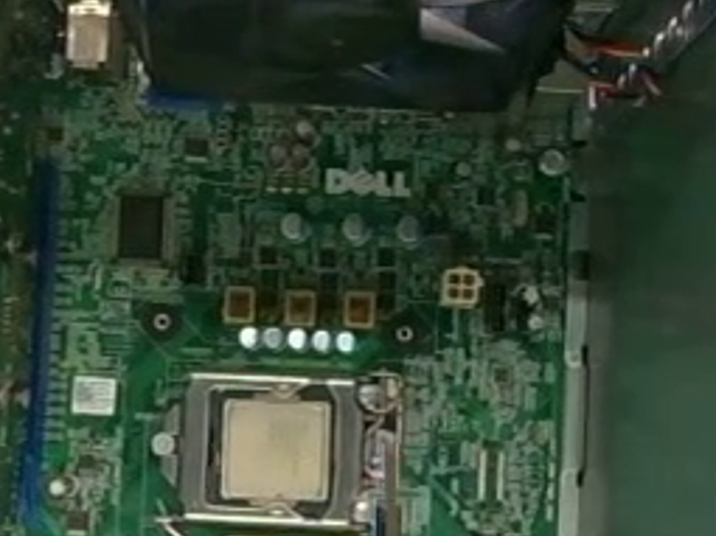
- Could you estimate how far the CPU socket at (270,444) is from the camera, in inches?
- 13.2 inches.
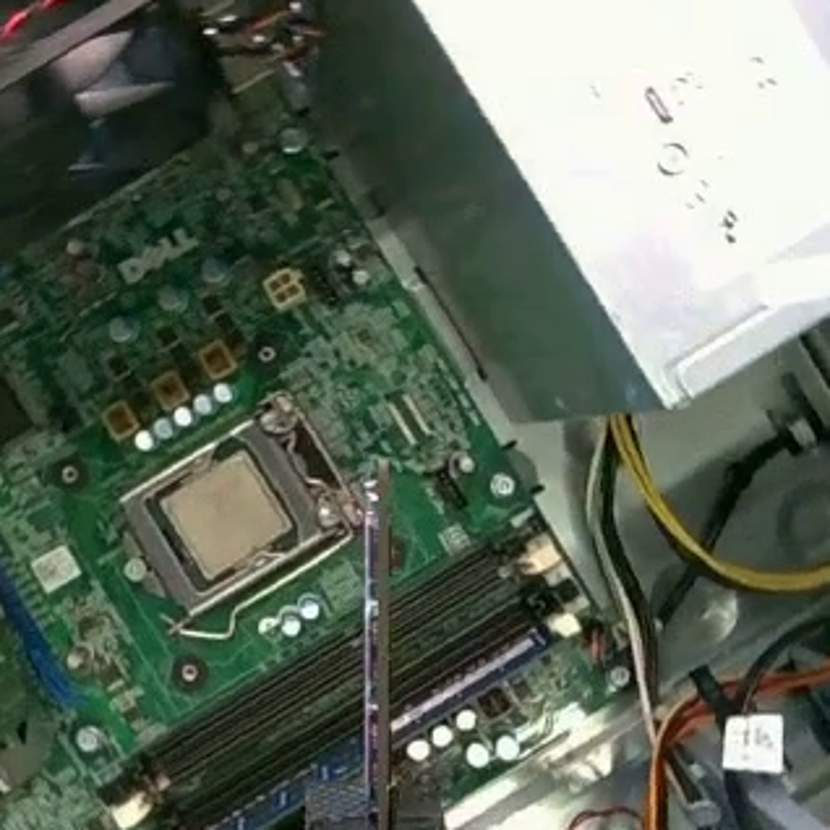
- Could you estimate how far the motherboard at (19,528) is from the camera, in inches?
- 13.2 inches.
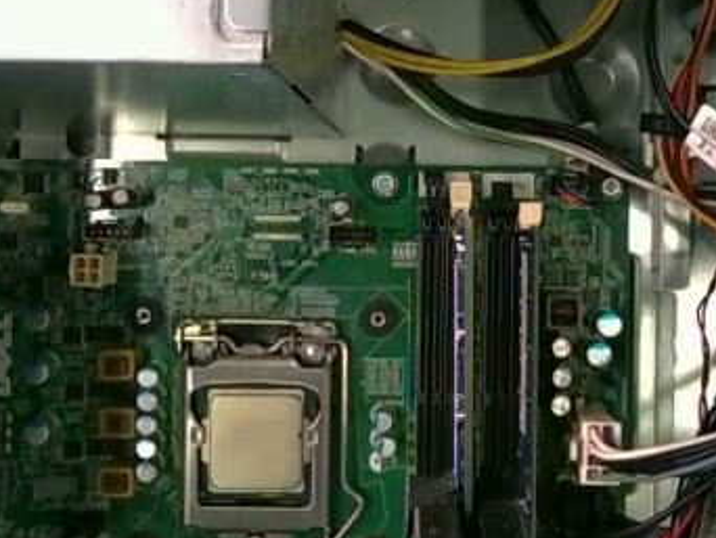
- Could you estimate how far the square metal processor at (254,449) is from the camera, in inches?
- 10.2 inches.
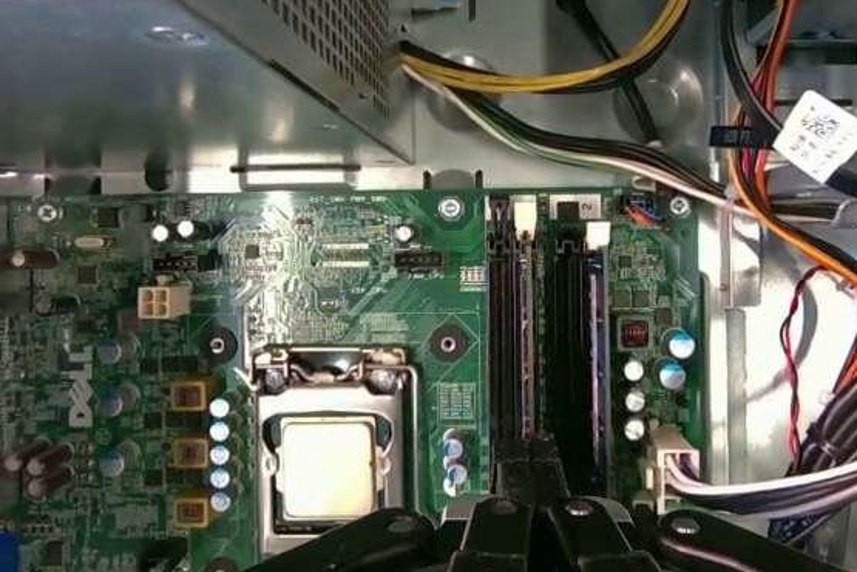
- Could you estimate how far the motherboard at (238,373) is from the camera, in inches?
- 7.7 inches.
